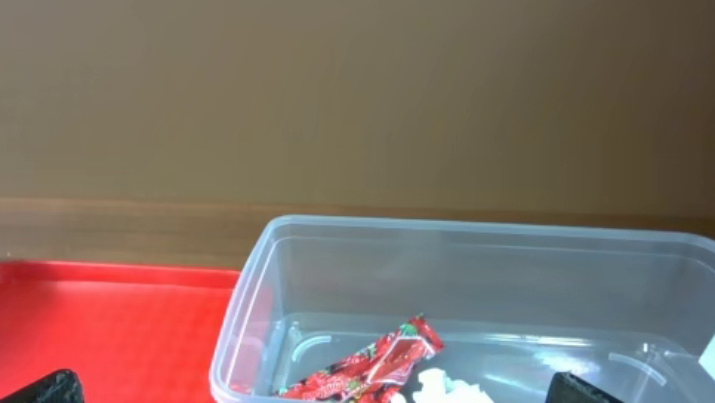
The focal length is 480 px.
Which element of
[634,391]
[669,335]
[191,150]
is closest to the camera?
[634,391]

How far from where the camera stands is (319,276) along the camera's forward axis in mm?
367

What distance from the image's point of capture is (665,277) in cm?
36.0

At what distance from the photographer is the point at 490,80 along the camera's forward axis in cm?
57.0

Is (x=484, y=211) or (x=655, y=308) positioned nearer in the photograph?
(x=655, y=308)

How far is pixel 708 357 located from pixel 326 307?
0.262 m

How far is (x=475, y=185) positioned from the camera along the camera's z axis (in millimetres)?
620

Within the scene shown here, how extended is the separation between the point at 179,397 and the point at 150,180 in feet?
1.197

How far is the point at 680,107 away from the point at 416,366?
1.526 feet

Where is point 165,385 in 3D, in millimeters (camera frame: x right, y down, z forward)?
(-136, 131, 324)

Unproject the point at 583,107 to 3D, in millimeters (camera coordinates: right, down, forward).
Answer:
(261, -108, 585)

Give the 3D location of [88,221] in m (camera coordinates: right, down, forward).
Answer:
(-0.326, 0.024, 0.552)

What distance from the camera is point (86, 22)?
0.528 m

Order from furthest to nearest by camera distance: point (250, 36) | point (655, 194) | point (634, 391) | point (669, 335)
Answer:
1. point (655, 194)
2. point (250, 36)
3. point (669, 335)
4. point (634, 391)

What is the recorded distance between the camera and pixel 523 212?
0.630 meters

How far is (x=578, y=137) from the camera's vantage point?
598 millimetres

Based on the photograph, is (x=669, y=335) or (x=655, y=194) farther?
(x=655, y=194)

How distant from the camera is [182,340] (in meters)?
0.368

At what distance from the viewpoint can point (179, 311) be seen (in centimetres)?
40.1

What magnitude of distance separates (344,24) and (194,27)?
0.169 metres

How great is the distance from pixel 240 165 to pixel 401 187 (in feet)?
0.677

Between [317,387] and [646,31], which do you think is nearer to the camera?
[317,387]

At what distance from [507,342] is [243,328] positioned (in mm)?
229
